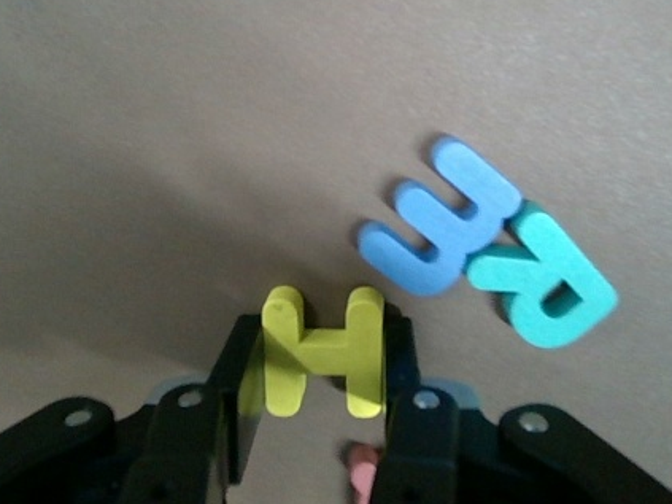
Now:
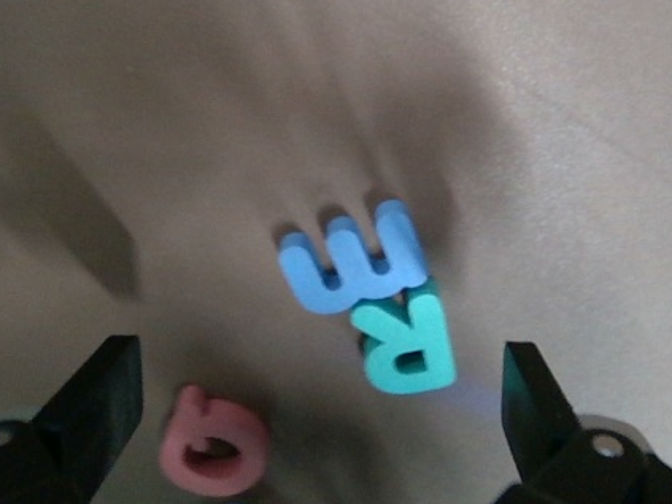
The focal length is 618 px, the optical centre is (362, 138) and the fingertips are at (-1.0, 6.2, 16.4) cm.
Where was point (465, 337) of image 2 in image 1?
[601, 244]
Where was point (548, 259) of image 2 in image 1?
[637, 116]
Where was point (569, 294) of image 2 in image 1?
out of view
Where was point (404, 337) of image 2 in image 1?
[536, 275]
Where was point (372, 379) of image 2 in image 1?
[531, 339]
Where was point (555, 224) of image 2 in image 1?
[620, 75]
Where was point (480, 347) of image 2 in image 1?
[624, 248]
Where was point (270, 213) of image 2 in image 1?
[335, 218]
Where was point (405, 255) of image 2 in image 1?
[485, 184]
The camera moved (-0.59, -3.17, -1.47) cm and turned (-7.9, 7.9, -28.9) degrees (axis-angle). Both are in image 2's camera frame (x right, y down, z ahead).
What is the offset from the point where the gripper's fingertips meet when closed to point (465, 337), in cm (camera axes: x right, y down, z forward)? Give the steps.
Same point in image 1: (601, 244)
Lens distortion: small
With the camera's turn undone = (601, 244) rotated by (7.9, -7.9, 28.9) degrees = (452, 234)
Shift in y = 234 − 337 = -103 px
Pixels from centre = 234 − 138 = 96 px
Depth = (focal length × move down − pixels from centre × move ahead) / shift = (618 × (-3.17) − 96 × (-1.47)) / (-103) = (-1959.06 − (-141.12)) / (-103) = -1817.94 / (-103) = 17.6 cm
Right of the camera = (x − centre x) × depth / focal length = (465 − 362) × 17.6 / 618 = 2.9 cm
Down from the camera = (y − centre y) × depth / focal length = (337 − 138) × 17.6 / 618 = 5.7 cm
Offset = (right, down, depth) − fingertips = (2.9, 5.7, 17.6) − (-1.0, 6.2, 16.4) = (3.9, -0.5, 1.2) cm
Would closing now pinch that exact spot? maybe
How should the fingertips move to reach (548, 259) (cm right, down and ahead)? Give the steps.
Same point in image 1: (637, 116)
Lens distortion: small
With the camera's turn undone = (637, 116) rotated by (7.9, -7.9, 28.9) degrees = (542, 146)
Shift in y = 146 − 259 = -113 px
Pixels from centre = 146 − 138 = 8 px
Depth = (focal length × move down − pixels from centre × move ahead) / shift = (618 × (-3.17) − 8 × (-1.47)) / (-113) = (-1959.06 − (-11.76)) / (-113) = -1947.3 / (-113) = 17.2 cm
Right of the camera = (x − centre x) × depth / focal length = (548 − 362) × 17.2 / 618 = 5.2 cm
Down from the camera = (y − centre y) × depth / focal length = (259 − 138) × 17.2 / 618 = 3.4 cm
Offset = (right, down, depth) − fingertips = (5.2, 3.4, 17.2) − (-1.0, 6.2, 16.4) = (6.2, -2.8, 0.8) cm
Would closing now pinch that exact spot? no
